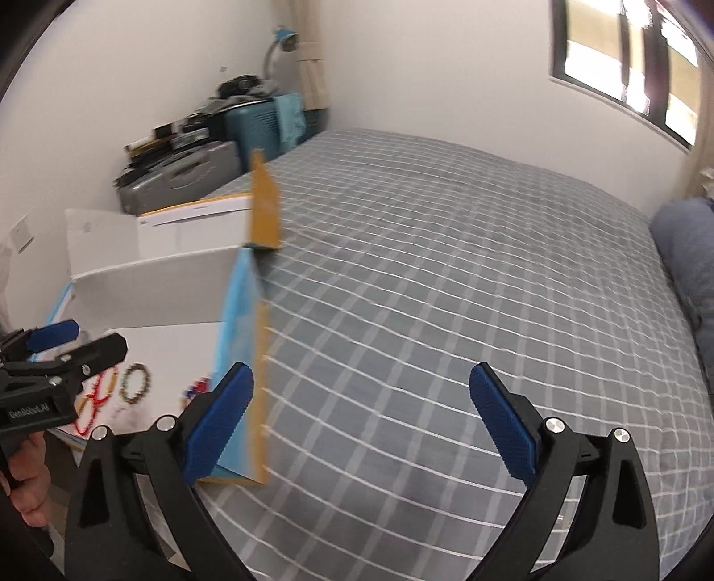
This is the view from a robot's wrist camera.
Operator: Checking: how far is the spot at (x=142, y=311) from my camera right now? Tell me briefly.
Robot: Roughly 0.312m.
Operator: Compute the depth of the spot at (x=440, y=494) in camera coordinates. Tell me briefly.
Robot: 0.201m, roughly.
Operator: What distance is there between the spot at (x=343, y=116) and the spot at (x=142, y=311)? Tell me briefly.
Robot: Around 1.185m.
